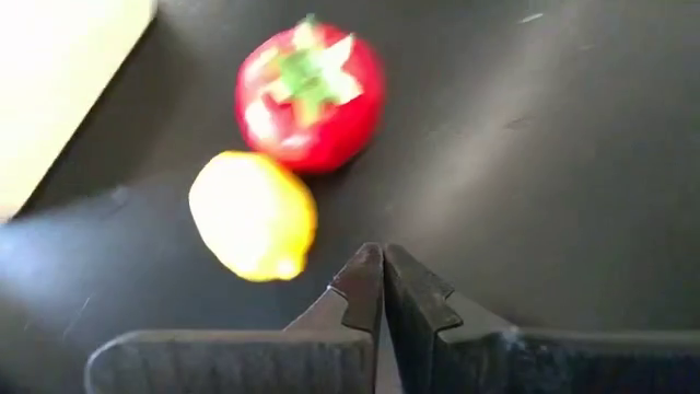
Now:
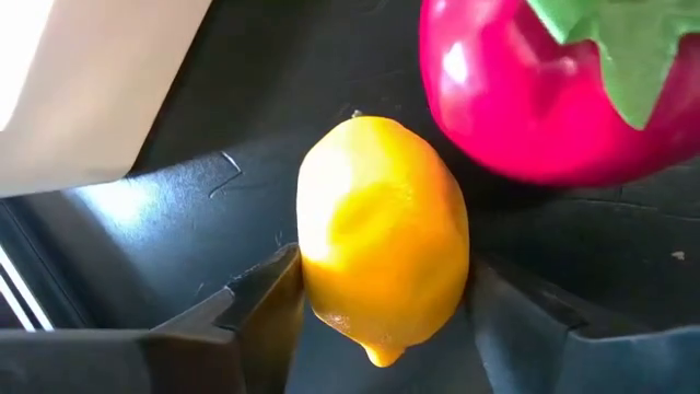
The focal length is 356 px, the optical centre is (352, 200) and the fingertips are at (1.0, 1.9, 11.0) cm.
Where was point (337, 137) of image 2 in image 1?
[218, 162]
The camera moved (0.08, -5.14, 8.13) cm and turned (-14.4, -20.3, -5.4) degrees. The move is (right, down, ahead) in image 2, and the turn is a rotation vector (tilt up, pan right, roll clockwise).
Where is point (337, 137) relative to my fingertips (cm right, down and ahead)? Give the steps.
Same point in image 1: (218, 162)
Lens distortion: small
Corrected for the turn = (218, 162) rotated by (14.4, 20.3, 5.4) degrees = (355, 65)
Parallax in y = 65 - 137 = -72 px
Pixels from centre = 65 - 200 = -135 px
Depth = (focal length * move down - pixels from centre * move ahead) / parallax = (356 * (-5.14) - (-135) * 8.13) / (-72) = (-1829.84 - (-1097.55)) / (-72) = -732.29 / (-72) = 10.2 cm
Right of the camera = (x - centre x) * depth / focal length = (337 - 352) * 10.2 / 356 = -0.4 cm
Down from the camera = (y - centre y) * depth / focal length = (137 - 200) * 10.2 / 356 = -1.8 cm
Offset = (right, down, depth) - fingertips = (-0.4, -1.8, 10.2) - (1.0, 1.9, 11.0) = (-1.4, -3.7, -0.8) cm
Would closing now pinch that exact spot? no
